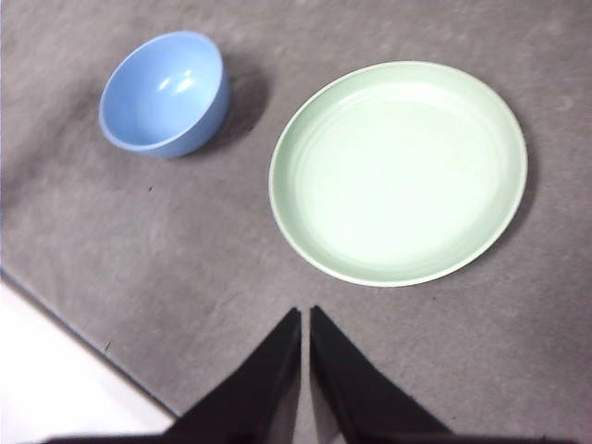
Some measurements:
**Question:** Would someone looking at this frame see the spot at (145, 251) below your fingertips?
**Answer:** no

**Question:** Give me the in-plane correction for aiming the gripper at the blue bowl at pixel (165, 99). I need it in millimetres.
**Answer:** left by 152 millimeters and up by 30 millimeters

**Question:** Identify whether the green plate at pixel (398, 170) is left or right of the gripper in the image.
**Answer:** right

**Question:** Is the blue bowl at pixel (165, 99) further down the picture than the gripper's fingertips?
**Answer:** no

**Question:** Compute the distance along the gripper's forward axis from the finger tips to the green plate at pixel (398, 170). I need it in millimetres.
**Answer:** 245 millimeters

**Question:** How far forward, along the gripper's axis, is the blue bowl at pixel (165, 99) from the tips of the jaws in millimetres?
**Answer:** 375 millimeters

